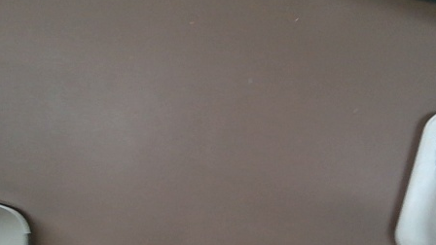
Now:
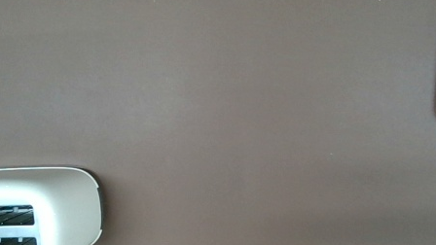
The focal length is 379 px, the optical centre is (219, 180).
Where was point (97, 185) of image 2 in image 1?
[27, 230]
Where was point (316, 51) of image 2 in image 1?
[283, 145]
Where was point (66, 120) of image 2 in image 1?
[12, 154]
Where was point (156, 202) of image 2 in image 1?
out of view
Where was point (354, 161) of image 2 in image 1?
out of view
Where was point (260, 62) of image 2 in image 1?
[224, 143]
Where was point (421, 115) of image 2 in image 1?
[375, 233]
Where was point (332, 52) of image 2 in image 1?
[298, 150]
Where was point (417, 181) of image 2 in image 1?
out of view
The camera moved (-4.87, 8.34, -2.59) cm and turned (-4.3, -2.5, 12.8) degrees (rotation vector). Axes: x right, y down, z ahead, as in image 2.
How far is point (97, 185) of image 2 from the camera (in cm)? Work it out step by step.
In image 1: (27, 230)
Lens distortion: small
With the camera's turn undone = (27, 230) rotated by (4.3, 2.5, -12.8) degrees = (61, 239)
Shift in y = 239 - 185 = 54 px
Pixels from centre = 239 - 180 = 59 px
Depth = (focal length · move down - pixels from centre · move ahead) / shift = (379 · 8.34 - 59 · (-2.59)) / 54 = (3160.86 - (-152.81)) / 54 = 3313.67 / 54 = 61.4 cm
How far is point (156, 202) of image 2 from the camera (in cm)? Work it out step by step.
In image 1: out of view, so can't triangulate
Depth by eye ≈ 62.2 cm
